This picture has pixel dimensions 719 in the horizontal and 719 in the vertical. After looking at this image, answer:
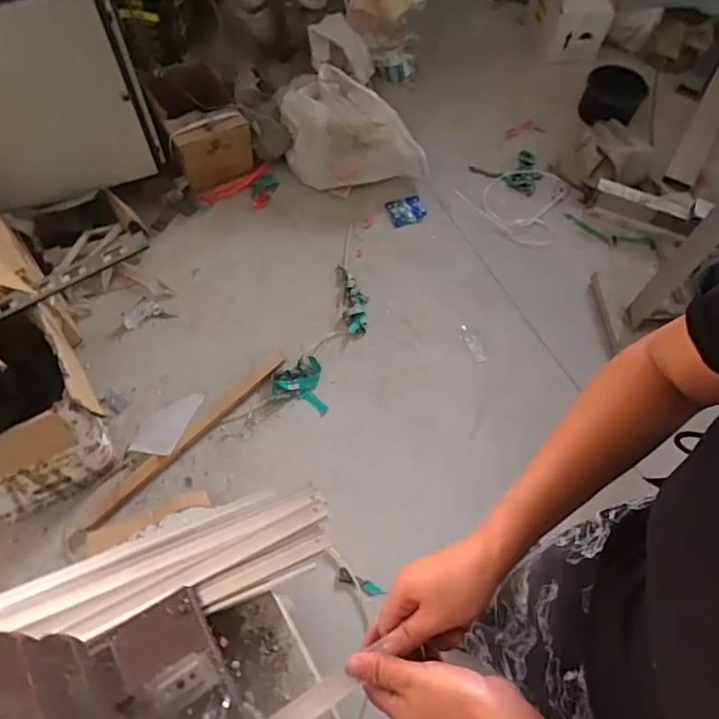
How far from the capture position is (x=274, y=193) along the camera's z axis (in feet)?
6.391

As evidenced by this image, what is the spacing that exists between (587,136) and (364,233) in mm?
852

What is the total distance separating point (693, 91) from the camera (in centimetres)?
210.0

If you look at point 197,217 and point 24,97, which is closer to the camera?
point 24,97

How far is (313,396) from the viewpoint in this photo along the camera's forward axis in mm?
1586

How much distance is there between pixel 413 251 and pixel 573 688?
1527mm

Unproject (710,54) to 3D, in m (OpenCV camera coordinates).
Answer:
(1.378, -1.197, 2.143)

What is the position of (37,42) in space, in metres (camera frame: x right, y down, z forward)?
(-0.780, -0.767, 1.323)

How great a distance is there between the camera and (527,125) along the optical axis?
6.571ft

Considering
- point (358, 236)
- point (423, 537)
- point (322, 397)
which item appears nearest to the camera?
point (423, 537)

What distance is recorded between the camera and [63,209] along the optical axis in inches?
66.79

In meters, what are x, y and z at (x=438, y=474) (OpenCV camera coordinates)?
(0.219, 0.317, 1.511)

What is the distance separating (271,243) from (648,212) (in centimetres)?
122.9

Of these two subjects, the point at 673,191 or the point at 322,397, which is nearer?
the point at 322,397

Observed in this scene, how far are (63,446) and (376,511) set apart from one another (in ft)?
2.583

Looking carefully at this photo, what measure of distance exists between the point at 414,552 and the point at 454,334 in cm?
65.4

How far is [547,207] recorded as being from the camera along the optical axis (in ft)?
6.149

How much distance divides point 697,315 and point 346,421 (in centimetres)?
125.9

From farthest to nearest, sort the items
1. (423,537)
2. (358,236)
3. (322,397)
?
(358,236), (322,397), (423,537)

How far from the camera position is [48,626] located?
1.561ft

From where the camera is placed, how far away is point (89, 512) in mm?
1406

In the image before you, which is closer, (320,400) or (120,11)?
(320,400)

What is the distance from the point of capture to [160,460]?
1463 mm
